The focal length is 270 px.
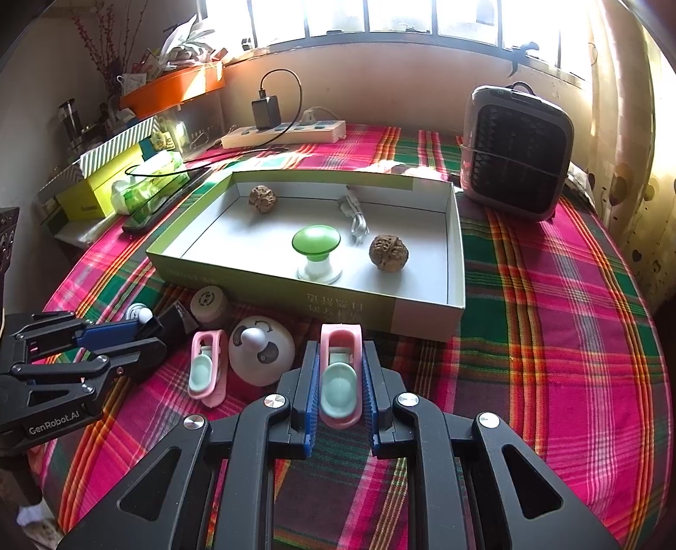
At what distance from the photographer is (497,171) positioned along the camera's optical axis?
21.4cm

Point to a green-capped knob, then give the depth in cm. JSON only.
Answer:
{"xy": [316, 251], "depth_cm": 16.9}

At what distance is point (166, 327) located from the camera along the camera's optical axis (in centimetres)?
15.1

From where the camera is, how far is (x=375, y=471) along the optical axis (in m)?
0.104

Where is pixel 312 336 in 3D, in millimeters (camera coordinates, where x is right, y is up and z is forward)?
(-16, -39, 163)

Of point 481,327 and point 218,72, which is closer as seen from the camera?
point 481,327

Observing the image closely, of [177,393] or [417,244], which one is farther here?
[417,244]

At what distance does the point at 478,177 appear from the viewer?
0.759 ft

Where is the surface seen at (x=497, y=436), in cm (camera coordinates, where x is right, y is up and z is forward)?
(4.6, -4.6, 5.6)

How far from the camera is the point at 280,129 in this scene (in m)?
0.436

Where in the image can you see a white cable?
(355, 217)

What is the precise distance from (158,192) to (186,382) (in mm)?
341

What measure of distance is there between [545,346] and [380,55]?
575 millimetres

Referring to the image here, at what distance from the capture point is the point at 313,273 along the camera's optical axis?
7.51 inches

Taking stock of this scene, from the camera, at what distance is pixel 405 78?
0.428 m

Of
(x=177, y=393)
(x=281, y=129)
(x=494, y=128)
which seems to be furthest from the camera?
(x=281, y=129)

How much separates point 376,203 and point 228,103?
0.594m

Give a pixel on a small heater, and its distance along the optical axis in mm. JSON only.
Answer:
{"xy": [516, 152], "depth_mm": 192}

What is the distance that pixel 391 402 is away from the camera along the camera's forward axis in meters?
0.077

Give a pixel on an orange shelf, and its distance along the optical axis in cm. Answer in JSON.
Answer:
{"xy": [170, 85], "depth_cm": 36.7}

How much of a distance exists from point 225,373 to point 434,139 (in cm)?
49.2
